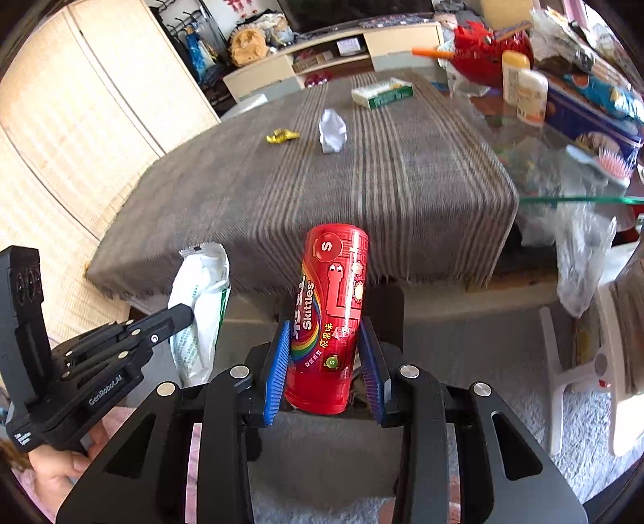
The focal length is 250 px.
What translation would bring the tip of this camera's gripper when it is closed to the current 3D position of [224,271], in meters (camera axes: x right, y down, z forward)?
(-0.071, -0.032, 0.041)

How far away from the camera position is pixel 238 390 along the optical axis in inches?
2.67

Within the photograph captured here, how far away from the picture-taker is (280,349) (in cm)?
9.3

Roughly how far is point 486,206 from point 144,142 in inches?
46.64

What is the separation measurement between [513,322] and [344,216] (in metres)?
0.493

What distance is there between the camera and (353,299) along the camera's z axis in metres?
0.111

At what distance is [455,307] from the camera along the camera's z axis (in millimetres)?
483

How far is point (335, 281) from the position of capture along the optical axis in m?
0.110

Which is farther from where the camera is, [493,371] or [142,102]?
[142,102]

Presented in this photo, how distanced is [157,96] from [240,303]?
109.1cm

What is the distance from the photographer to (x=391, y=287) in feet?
1.150

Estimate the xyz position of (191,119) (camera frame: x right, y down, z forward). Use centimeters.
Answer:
(-68.0, -76.2, 100.1)

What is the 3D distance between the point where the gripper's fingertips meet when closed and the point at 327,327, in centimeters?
2.4

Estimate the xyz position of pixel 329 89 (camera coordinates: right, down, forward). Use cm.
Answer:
(2.0, -42.2, 48.9)

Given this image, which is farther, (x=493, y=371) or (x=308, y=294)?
(x=493, y=371)

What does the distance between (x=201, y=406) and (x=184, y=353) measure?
11.5 centimetres

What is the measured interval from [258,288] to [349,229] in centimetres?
30.3

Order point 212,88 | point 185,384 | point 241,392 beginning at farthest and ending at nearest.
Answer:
point 212,88, point 185,384, point 241,392

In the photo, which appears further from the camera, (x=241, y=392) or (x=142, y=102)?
(x=142, y=102)

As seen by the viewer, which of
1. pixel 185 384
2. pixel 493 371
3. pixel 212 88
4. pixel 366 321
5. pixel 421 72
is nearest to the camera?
pixel 366 321

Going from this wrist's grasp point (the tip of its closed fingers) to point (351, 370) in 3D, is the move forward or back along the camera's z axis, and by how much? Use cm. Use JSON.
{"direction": "back", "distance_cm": 1.9}

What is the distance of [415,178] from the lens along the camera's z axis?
0.234 m

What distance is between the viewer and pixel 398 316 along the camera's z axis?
1.070 feet

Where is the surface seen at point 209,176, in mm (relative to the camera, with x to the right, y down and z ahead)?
(-214, -170, 418)

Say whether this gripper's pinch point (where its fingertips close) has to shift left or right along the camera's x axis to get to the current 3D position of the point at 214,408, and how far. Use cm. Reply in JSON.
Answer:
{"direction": "left", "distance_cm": 3.1}

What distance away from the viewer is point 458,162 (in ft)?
0.746

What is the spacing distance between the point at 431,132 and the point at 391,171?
0.103 metres
